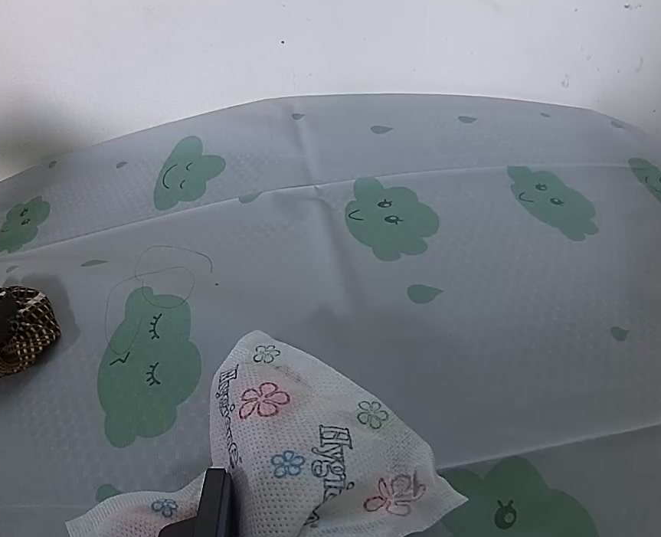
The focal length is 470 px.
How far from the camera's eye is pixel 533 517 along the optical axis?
0.107 metres

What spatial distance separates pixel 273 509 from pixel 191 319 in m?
0.102

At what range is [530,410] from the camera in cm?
13.5

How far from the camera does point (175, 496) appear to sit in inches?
4.56

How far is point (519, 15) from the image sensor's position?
0.293 m

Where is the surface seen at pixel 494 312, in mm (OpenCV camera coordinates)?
(62, 14, 171)

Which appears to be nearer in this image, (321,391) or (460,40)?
(321,391)

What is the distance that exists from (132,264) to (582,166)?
0.261 metres

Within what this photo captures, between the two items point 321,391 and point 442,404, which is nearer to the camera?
point 321,391

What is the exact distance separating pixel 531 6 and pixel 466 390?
29.7cm

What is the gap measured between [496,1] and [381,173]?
0.177 metres

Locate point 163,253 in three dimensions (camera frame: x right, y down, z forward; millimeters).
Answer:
(-79, -9, 218)

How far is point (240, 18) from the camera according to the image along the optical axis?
287 millimetres

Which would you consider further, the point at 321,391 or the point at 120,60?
the point at 120,60

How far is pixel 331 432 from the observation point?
0.349 feet

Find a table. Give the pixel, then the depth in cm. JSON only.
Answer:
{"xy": [526, 322], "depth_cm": 16.5}

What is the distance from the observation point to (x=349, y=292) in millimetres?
184

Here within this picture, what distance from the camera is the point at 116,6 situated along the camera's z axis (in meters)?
0.268
